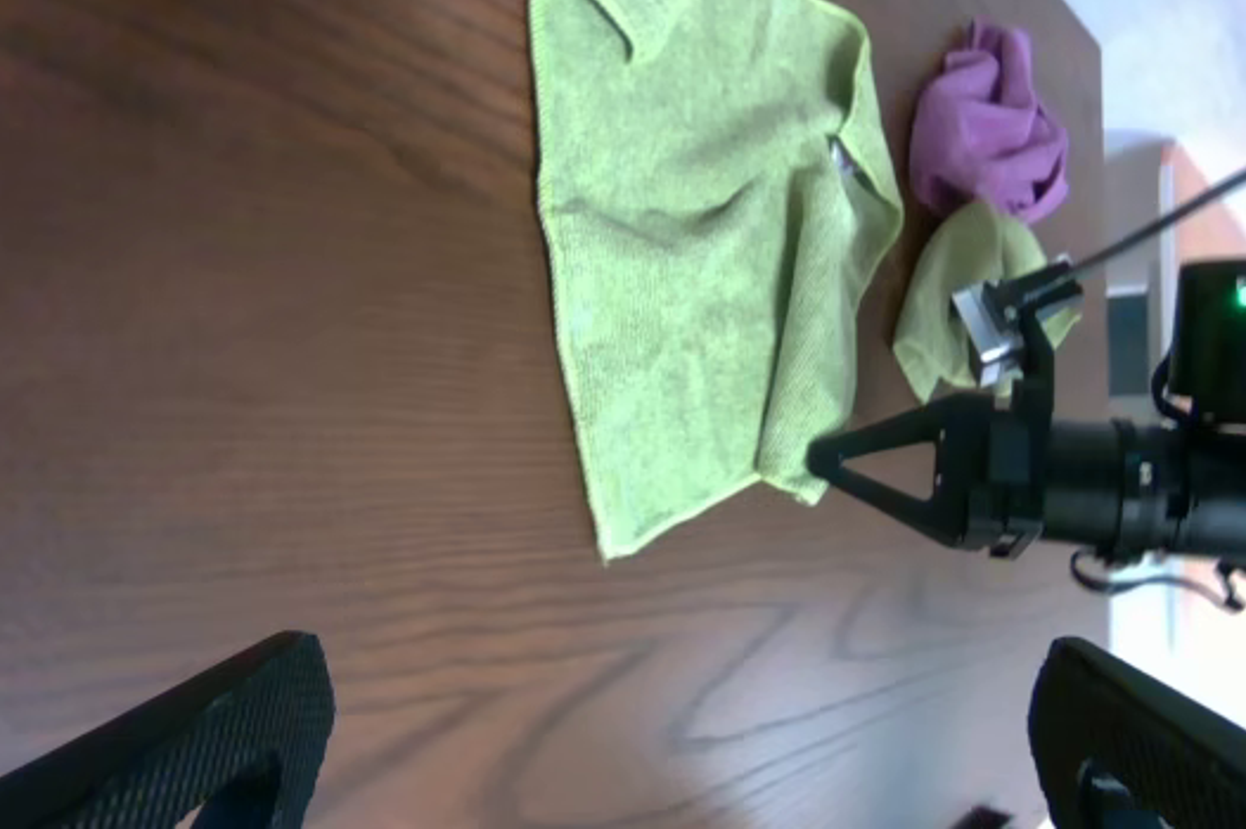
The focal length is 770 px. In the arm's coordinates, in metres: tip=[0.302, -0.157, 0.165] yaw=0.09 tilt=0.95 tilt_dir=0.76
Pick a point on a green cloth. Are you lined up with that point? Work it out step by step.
Green cloth: at (718, 216)
Going straight down, the gripper lands at: (203, 550)
Error right in the picture ≈ 0.209 m
Error up in the picture ≈ 0.144 m
Picture right, in the arm's axes = (cos(yaw), sin(yaw)) = (cos(0.09), sin(0.09)) = (0.996, 0.090)
Picture up, in the arm's axes = (-sin(yaw), cos(yaw)) = (-0.090, 0.996)
Move = error right * picture right + error up * picture up = 0.209 * (0.996, 0.090) + 0.144 * (-0.090, 0.996) = (0.195, 0.162) m
New position = tip + move = (0.302, -0.157) + (0.195, 0.162) = (0.497, 0.005) m
Distance to move = sqrt(0.195^2 + 0.162^2) = 0.254 m
Lined up (within 0.02 m)? 0.254 >= 0.02, so no
